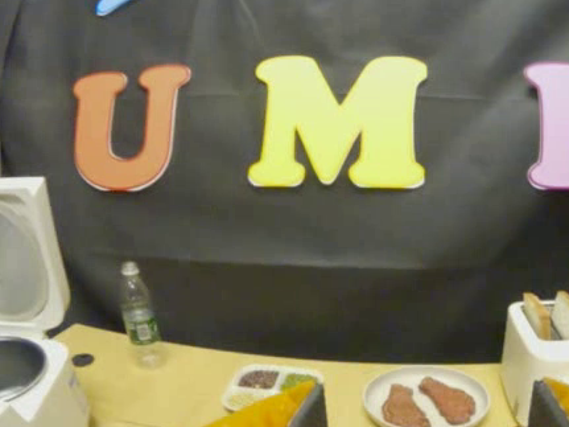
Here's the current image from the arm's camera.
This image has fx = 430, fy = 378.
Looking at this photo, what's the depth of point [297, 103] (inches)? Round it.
34 in
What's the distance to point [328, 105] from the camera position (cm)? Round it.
84 cm
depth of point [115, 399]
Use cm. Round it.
64 cm
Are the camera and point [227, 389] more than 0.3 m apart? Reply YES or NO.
YES
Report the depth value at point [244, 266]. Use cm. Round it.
89 cm
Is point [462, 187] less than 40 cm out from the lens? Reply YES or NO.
NO
